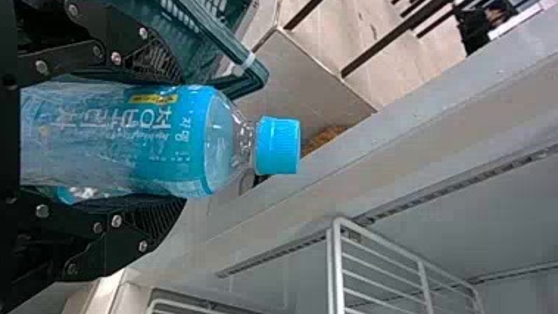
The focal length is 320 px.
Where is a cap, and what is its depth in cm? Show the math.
Position in the image: (277, 145)
Endpoints: (277, 118), (277, 173)
Span in pixels = 173 - 118 = 55 px
True span: about 3.2 cm
Distance from the camera = focal length * true span / span in pixels = 320 * 3.2 / 55 = 18.6 cm
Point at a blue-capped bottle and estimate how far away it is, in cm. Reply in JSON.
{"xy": [118, 134], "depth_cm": 17.1}
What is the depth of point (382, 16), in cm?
217.7
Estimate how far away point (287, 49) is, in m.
1.052
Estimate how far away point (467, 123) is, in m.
0.237
